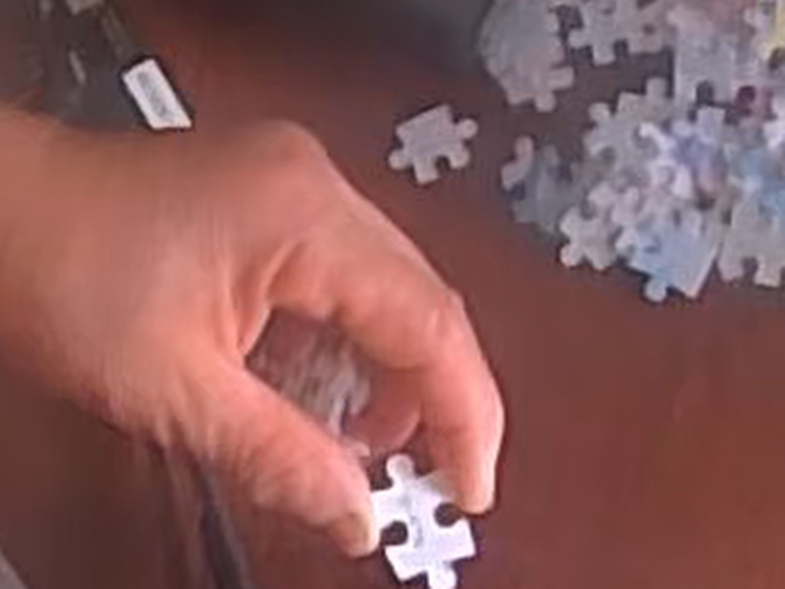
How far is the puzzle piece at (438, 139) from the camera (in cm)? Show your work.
Endpoints: (393, 133), (477, 132)
True span ~ 2.6 cm
Span in the image = sqrt((477 - 393)**2 + (133 - 132)**2) = 84 px
Focal length ~ 1690 px
Distance = focal length * true span / span in the image = 1690 * 2.6 / 84 = 52.3 cm
